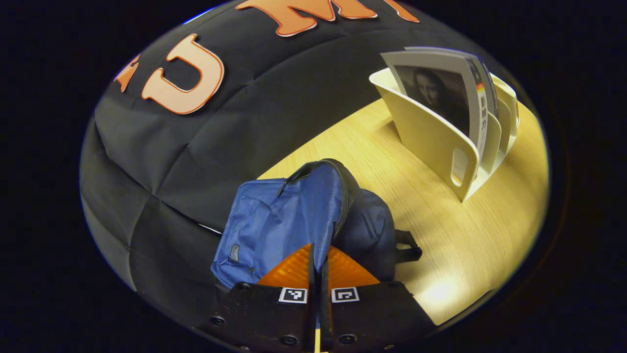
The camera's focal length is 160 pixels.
When you look at this picture and think about how far things are from the camera, which would you say is nearer, point x=231, y=225 or point x=401, y=104?
[A] point x=401, y=104
[B] point x=231, y=225
A
Does point x=403, y=115 or the cream plastic bookshelf @ x=430, y=137 sit farther from the camera?
[A] the cream plastic bookshelf @ x=430, y=137
[B] point x=403, y=115
B
Depth-wise, point x=190, y=163 or the wooden table @ x=440, y=230: which comes first?
[A] the wooden table @ x=440, y=230
[B] point x=190, y=163
A
Estimate the camera's range to point x=191, y=159.
[A] 32 centimeters
[B] 51 centimeters
B
Of point x=204, y=166 and point x=385, y=113, which sits deeper in the scene?
[A] point x=385, y=113
[B] point x=204, y=166
B
